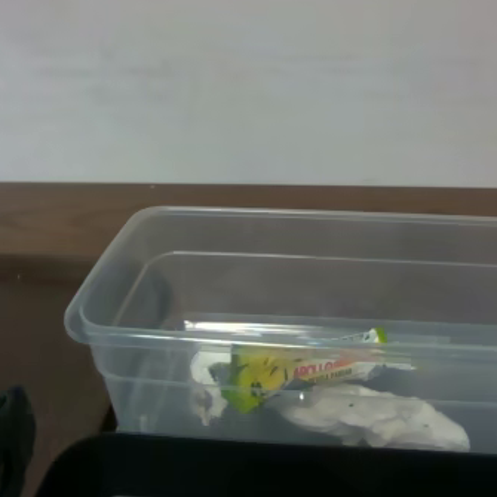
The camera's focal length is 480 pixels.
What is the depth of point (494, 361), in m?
0.218
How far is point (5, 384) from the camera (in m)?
0.322
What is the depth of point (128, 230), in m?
0.303
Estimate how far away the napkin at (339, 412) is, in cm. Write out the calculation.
Actual span ≈ 9.8 cm
Endpoints: (269, 406), (462, 425)
Span in the image = √((462 − 269)² + (425 − 406)²) = 194 px
Depth = focal length × actual span / span in the image = 480 × 9.8 / 194 = 24.2 cm
